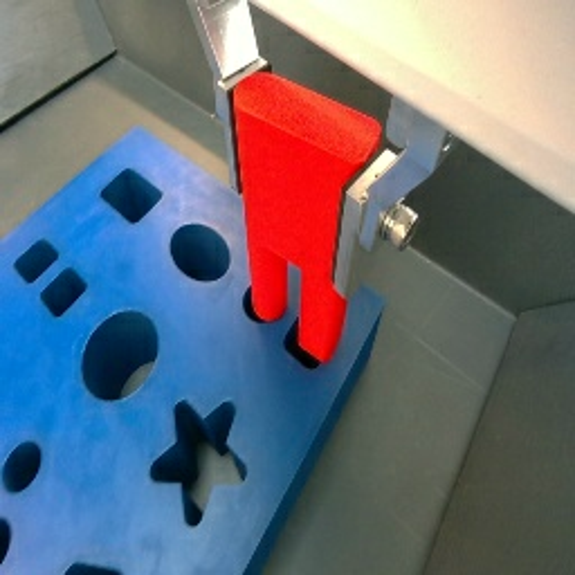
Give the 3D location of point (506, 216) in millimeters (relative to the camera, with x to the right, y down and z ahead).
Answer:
(149, -35, 230)

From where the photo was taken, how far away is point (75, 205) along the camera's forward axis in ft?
0.82

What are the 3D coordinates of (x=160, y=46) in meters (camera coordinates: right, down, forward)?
(-0.133, -0.199, 0.383)

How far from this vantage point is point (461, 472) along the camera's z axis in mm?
201

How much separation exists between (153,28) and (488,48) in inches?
15.79

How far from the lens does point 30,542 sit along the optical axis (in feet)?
0.51

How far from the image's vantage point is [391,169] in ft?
0.32

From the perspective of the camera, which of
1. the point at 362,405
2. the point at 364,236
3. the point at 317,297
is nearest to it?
the point at 364,236

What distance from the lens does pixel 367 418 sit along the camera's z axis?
0.22 metres

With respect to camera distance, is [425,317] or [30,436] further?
[425,317]

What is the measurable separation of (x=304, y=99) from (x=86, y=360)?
0.16 meters

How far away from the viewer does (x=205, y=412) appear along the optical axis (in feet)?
0.59

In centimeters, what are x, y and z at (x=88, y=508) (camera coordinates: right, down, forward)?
(-8.9, 7.7, 16.0)

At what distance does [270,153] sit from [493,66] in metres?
0.07

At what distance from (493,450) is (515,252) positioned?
10.3cm

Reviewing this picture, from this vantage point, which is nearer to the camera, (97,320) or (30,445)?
(30,445)

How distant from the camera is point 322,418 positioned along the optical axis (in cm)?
17.6

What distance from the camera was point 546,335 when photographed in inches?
8.63

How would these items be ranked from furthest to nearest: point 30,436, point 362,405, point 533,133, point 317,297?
point 362,405 → point 30,436 → point 317,297 → point 533,133

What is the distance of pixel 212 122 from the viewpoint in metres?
0.37

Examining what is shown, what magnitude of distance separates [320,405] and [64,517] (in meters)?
0.12

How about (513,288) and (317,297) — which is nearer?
(317,297)

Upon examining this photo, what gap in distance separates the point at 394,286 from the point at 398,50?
20.9 cm
